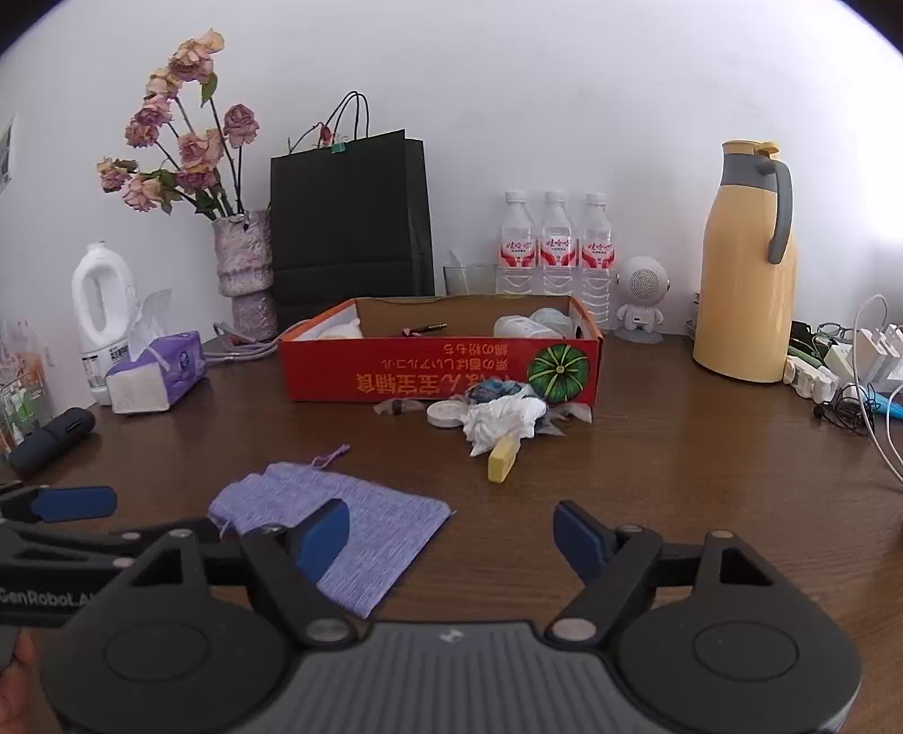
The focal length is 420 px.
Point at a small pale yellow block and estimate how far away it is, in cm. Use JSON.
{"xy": [503, 457], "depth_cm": 28.7}
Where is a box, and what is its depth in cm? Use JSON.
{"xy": [384, 365], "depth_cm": 40.4}
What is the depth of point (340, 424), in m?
0.387
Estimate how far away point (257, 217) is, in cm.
61.5
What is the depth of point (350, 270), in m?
0.610
